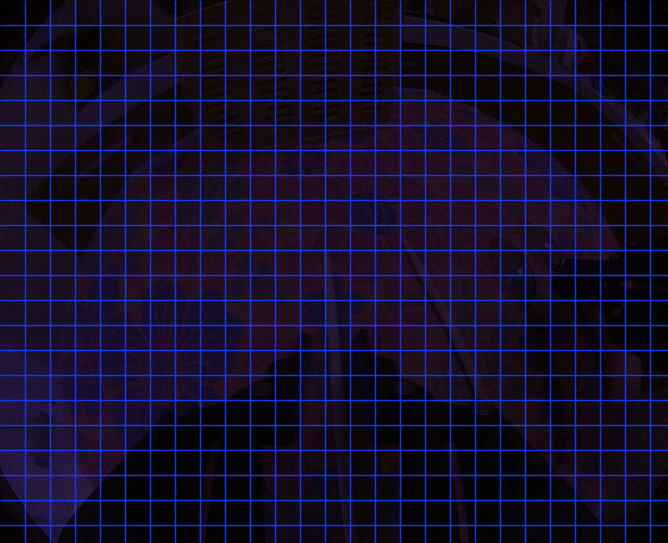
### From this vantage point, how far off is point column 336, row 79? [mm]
163 mm

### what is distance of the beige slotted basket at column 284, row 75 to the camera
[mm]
148 mm

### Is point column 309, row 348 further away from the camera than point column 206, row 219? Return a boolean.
False

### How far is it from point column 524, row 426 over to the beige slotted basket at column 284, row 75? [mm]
285 mm

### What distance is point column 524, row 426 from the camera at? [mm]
99 mm

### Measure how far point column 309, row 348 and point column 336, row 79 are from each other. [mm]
199 mm

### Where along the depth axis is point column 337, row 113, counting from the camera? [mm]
194 mm

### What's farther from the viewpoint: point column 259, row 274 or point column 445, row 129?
Point column 445, row 129

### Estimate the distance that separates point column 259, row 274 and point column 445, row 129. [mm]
237 mm

